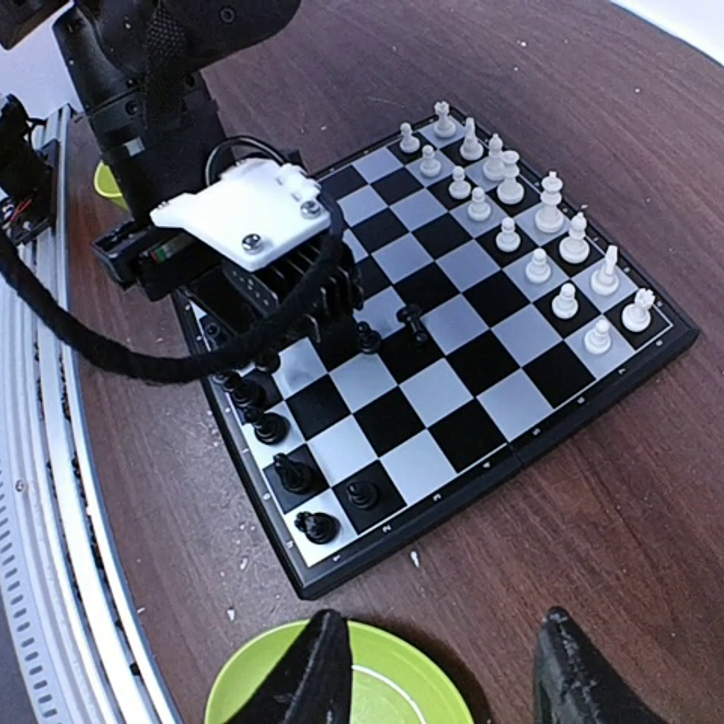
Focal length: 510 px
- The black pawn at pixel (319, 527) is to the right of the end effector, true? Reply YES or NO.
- NO
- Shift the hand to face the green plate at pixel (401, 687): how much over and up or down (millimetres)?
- 18 millimeters left, then 164 millimeters down
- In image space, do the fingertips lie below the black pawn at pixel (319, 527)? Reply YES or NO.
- YES
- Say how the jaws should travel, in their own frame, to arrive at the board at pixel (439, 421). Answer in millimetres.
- 2 millimeters right, then 59 millimeters down, then 184 millimeters forward
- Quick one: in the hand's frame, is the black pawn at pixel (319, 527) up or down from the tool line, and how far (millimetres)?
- 98 millimeters down
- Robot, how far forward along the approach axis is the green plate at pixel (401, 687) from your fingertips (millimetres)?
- 80 millimeters
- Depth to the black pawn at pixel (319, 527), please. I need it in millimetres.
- 258 millimeters
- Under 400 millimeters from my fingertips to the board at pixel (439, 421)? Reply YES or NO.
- YES
